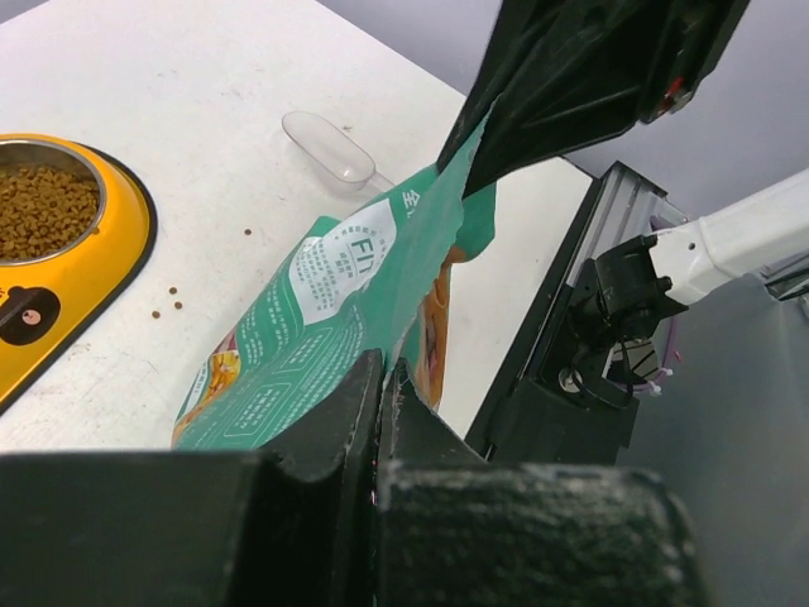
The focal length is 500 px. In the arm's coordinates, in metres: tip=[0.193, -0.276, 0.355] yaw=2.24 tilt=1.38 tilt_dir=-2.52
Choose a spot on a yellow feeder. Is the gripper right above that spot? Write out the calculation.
Yellow feeder: at (54, 294)
Spot straight below the gripper: (295, 501)
Offset right in the picture ≈ -0.227 m
Offset up in the picture ≈ 0.151 m
Picture right, in the arm's axes = (cos(yaw), sin(yaw)) = (cos(2.24), sin(2.24)) = (-0.620, 0.784)
Picture up, in the arm's axes = (-sin(yaw), cos(yaw)) = (-0.784, -0.620)
Move = offset right · picture right + offset up · picture up = -0.227 · (-0.620, 0.784) + 0.151 · (-0.784, -0.620) = (0.022, -0.272) m
Goal = tip + move = (0.193, -0.276) + (0.022, -0.272) = (0.215, -0.548) m
Length of the move = √(0.022² + (-0.272)²) = 0.273 m
Lined up (within 0.02 m)? 0.273 ≥ 0.02, so no
